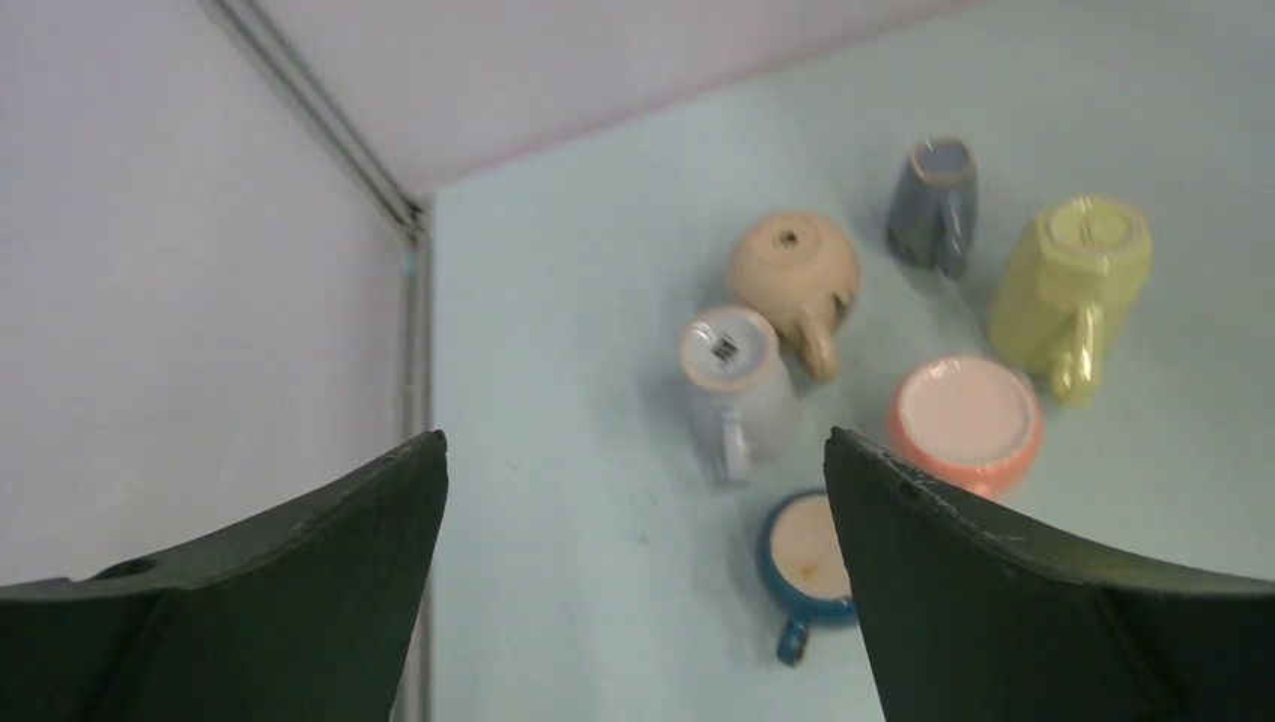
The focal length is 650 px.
Operator: With image rows numbered from the top starting at zero, is the row number of the blue mug at (799, 549) smaller than that of the yellow-green mug at (1074, 282)?
Robot: No
Operator: If the arm swaps the places of the yellow-green mug at (1074, 282) and the blue mug at (799, 549), which way does the blue mug at (799, 549) travel in the image, right or left?
Robot: Right
Operator: After rotating the picture a whole turn, is the yellow-green mug at (1074, 282) on the left or right of the blue mug at (799, 549)?
Robot: Right
